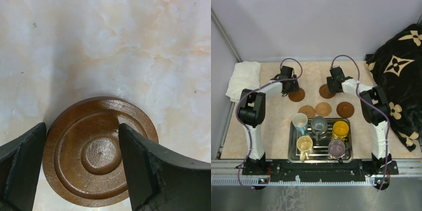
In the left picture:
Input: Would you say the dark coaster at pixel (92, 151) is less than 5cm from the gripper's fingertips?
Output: yes
